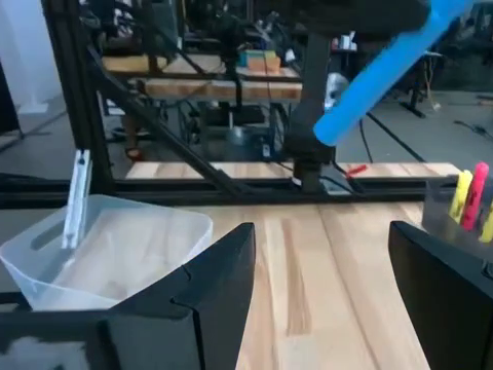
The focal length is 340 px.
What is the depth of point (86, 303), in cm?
33.8
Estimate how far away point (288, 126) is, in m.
0.562
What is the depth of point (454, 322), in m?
0.072
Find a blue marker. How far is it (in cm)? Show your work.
Location: (401, 56)
Edges: (379, 54), (401, 76)
Apparent size = sqrt((401 - 379)^2 + (76 - 54)^2) = 31 px
Real size ≈ 1.5 cm
Distance from the camera = focal length * real size / apparent size = 340 * 1.5 / 31 = 16.5 cm
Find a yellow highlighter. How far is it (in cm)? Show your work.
Location: (465, 178)
Edges: (454, 218), (467, 170)
Apparent size = sqrt((467 - 454)^2 + (218 - 170)^2) = 50 px
Real size ≈ 7.7 cm
Distance from the camera = focal length * real size / apparent size = 340 * 7.7 / 50 = 52.4 cm
